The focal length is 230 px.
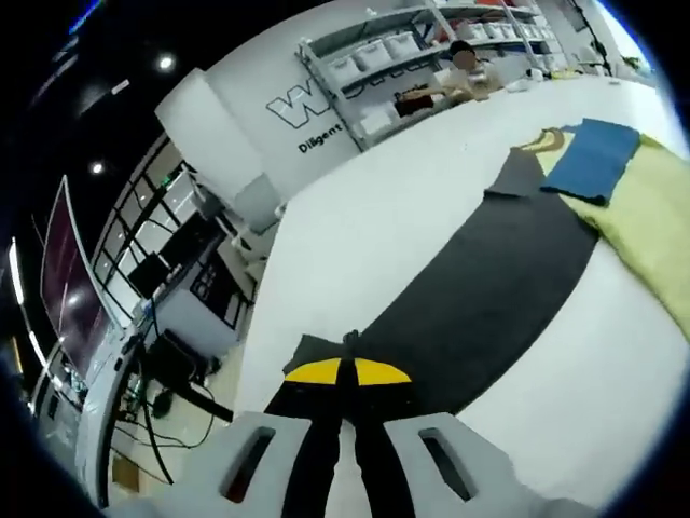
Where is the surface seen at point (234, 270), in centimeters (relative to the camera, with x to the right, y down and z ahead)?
(-114.8, 10.7, 208.0)

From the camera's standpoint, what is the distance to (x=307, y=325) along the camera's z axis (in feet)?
0.812

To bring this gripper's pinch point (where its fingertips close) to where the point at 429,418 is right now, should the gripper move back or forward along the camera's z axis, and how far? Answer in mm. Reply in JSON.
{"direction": "back", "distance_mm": 68}

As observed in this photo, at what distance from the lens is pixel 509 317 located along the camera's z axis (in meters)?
0.125

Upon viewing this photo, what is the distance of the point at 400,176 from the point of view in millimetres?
449

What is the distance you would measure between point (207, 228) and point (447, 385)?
258.7cm

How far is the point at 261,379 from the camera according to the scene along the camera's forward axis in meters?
0.216

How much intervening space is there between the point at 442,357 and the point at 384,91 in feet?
9.276

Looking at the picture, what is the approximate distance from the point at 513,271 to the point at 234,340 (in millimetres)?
2116

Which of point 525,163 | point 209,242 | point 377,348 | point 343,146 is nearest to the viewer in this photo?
point 377,348

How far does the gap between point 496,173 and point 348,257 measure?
25.1 cm

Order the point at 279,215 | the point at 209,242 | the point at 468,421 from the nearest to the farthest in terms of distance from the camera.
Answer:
the point at 468,421 → the point at 279,215 → the point at 209,242

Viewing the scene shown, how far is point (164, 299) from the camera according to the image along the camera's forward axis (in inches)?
56.45

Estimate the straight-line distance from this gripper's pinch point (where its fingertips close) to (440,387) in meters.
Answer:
0.068

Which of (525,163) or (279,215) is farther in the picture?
(279,215)

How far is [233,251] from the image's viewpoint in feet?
6.877

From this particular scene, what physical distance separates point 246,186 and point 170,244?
1676 mm

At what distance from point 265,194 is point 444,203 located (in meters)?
2.009

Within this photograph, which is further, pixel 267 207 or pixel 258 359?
pixel 267 207

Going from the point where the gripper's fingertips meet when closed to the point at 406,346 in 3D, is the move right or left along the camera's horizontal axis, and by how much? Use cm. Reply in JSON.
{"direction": "right", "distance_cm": 4.5}

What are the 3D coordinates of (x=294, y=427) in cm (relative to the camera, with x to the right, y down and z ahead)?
(-1.7, 5.2, 5.5)

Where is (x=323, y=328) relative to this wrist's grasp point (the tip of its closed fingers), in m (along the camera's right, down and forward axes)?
(-0.024, 0.021, 0.106)

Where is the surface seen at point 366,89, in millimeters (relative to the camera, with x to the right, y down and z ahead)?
(184, -1923, 2061)

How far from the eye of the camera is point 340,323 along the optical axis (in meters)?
0.225

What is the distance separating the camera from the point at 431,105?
5.575 feet

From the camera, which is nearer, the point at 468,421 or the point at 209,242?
the point at 468,421

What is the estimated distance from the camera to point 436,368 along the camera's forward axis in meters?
0.133
